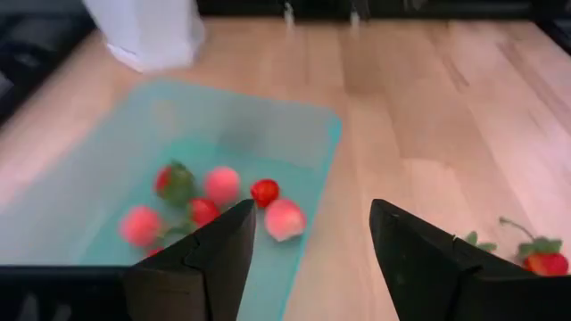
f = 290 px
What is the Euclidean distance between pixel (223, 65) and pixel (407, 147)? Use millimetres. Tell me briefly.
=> The estimated distance from pixel (407, 147) to pixel (223, 65) is 266 millimeters.
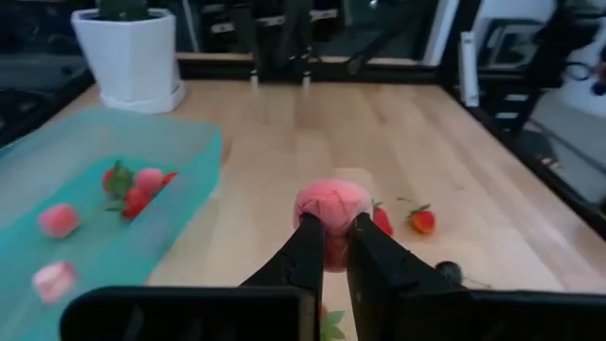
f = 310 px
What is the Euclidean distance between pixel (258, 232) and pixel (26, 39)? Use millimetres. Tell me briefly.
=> The estimated distance from pixel (26, 39) to pixel (258, 232) is 4043 millimeters.
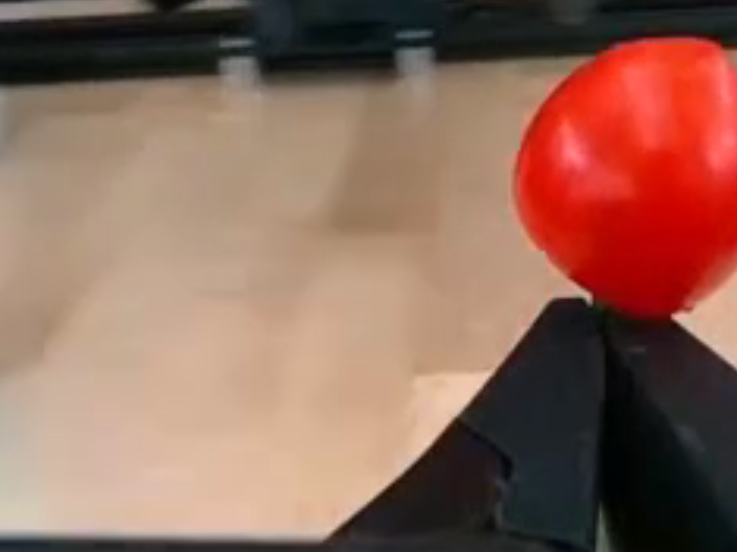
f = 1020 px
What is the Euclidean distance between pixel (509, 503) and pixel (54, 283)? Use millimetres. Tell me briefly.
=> The estimated distance from pixel (54, 283) to pixel (509, 503) is 419 millimeters.
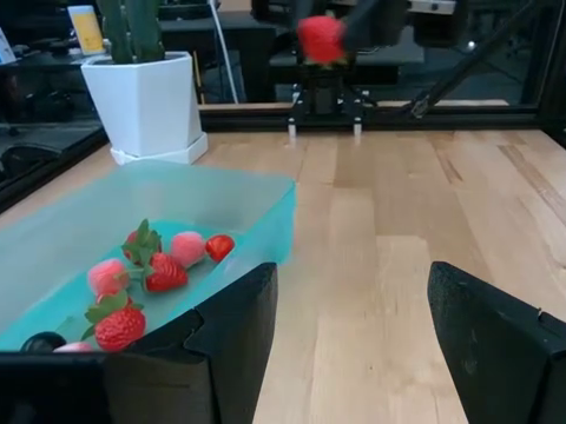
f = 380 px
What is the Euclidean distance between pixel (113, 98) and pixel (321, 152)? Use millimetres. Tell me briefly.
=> The estimated distance from pixel (321, 152) to pixel (113, 98) is 284 millimeters.
